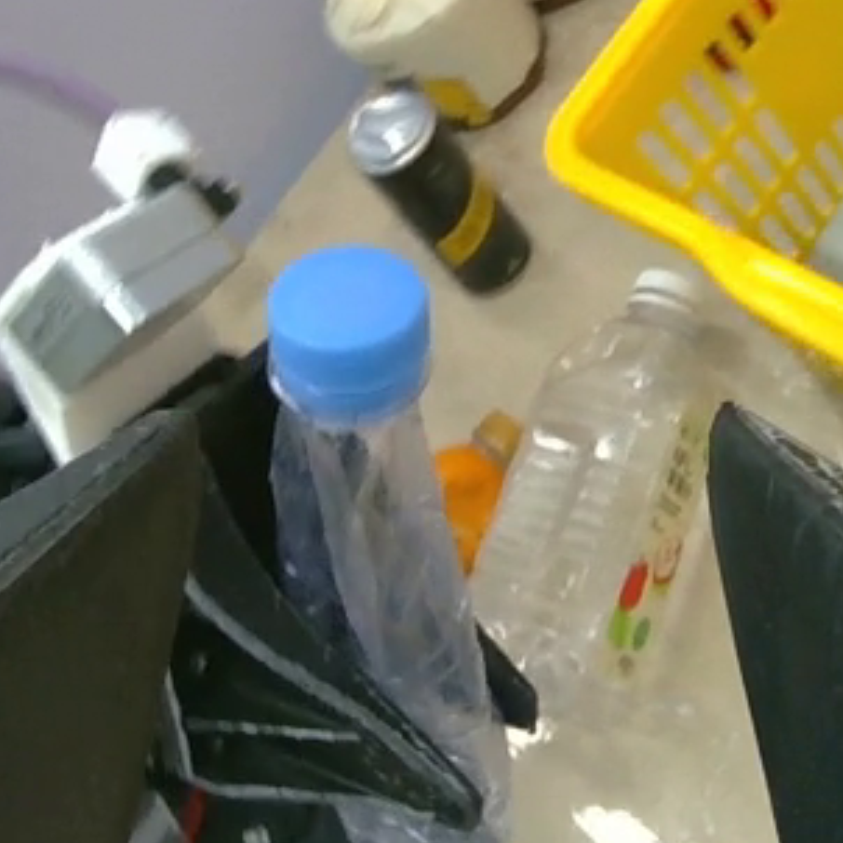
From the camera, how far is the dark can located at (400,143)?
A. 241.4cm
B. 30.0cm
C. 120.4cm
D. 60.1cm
D. 60.1cm

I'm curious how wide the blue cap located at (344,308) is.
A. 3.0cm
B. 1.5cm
A. 3.0cm

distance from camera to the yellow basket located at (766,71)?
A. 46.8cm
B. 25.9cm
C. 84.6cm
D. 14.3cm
A. 46.8cm

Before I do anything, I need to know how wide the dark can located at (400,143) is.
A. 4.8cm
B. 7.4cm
A. 4.8cm

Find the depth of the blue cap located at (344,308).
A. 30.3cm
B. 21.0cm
B. 21.0cm

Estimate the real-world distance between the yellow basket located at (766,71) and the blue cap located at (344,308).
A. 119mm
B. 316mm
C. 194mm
B. 316mm

